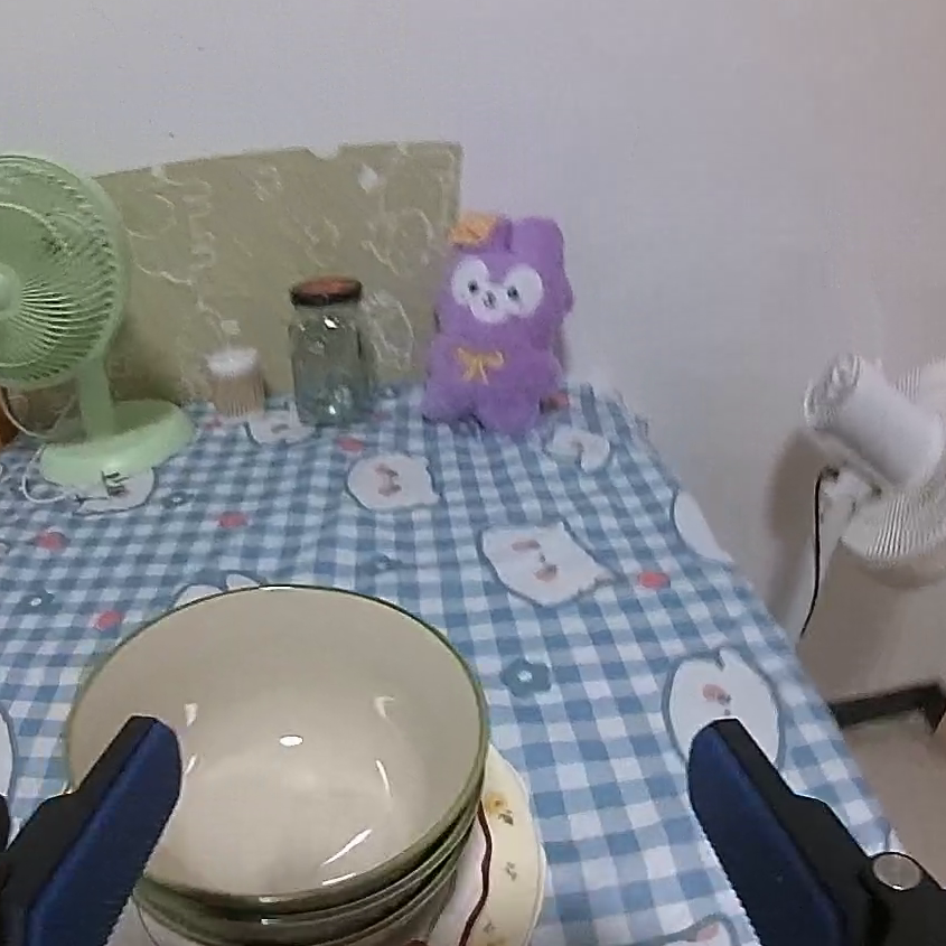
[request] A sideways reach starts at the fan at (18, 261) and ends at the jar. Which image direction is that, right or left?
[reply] right
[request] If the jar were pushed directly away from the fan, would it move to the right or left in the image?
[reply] right
